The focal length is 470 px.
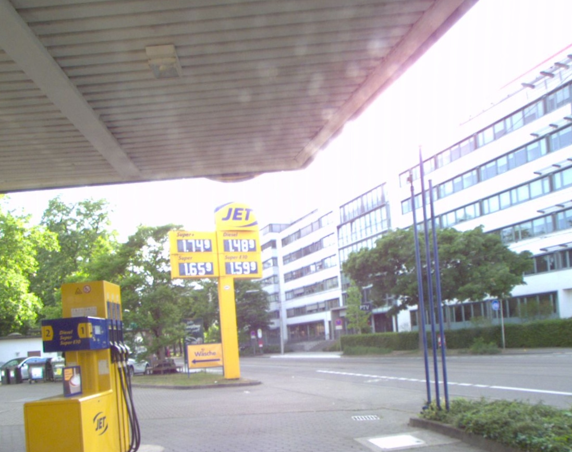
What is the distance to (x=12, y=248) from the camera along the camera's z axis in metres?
38.1

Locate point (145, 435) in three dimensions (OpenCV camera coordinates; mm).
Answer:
(-2863, 4195, 8916)

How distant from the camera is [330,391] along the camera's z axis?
15895mm

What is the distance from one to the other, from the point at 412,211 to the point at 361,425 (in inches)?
172

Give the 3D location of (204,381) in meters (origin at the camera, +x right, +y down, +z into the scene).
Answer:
(-3.66, 6.89, 20.30)

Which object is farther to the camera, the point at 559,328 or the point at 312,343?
the point at 312,343

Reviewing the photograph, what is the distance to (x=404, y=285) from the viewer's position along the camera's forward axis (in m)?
34.5

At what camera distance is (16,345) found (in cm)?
3437

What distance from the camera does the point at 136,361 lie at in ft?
93.4

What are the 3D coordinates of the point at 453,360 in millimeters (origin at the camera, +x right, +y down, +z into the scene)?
(9505, 7538, 26282)

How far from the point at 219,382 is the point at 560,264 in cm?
3103

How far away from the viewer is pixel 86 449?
4.33 metres

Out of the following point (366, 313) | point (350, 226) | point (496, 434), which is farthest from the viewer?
point (350, 226)

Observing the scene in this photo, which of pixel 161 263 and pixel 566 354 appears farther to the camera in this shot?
pixel 161 263

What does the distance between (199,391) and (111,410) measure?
520 inches

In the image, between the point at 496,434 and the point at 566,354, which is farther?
the point at 566,354

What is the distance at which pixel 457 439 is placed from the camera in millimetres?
6599

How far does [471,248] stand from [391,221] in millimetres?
26759

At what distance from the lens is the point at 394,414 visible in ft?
33.3

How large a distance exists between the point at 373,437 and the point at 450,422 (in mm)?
1319

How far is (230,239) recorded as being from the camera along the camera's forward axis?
2131cm

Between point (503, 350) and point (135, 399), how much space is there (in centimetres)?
2275

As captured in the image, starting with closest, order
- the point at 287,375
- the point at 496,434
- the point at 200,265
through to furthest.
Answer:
the point at 496,434, the point at 200,265, the point at 287,375
